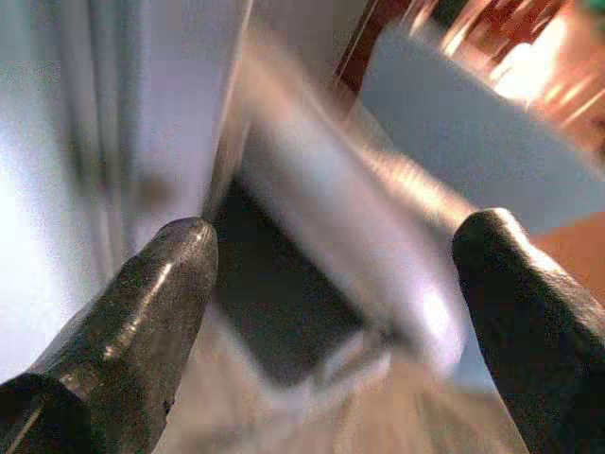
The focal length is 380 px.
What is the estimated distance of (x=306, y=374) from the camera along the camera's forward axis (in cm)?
42.5

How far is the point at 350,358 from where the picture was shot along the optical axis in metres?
0.448

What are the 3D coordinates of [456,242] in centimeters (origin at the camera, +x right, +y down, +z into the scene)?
(4.1, 0.5, 10.0)

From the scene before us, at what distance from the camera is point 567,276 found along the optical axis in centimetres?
7.2

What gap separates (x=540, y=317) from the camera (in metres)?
0.068

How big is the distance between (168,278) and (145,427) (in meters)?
0.026

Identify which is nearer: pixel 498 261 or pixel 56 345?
pixel 56 345

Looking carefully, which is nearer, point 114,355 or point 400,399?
point 114,355

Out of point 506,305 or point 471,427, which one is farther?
point 471,427

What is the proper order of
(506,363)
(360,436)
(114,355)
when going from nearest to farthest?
1. (114,355)
2. (506,363)
3. (360,436)

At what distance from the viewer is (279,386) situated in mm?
412

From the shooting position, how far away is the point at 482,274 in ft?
0.287

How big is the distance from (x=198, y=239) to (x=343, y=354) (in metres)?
0.396

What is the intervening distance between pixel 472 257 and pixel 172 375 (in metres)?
0.072

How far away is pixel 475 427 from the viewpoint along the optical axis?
898mm

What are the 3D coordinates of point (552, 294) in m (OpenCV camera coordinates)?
(0.044, 0.012, 0.067)

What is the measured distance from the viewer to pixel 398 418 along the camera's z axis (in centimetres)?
85.2

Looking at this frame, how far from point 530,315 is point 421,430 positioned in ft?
3.048

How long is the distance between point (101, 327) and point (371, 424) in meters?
0.898

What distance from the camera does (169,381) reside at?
0.244 ft

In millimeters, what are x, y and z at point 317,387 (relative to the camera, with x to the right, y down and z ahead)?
(17, 179, 421)

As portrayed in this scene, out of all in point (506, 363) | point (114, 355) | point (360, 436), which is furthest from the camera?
point (360, 436)

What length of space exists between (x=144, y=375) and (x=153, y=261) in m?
0.021
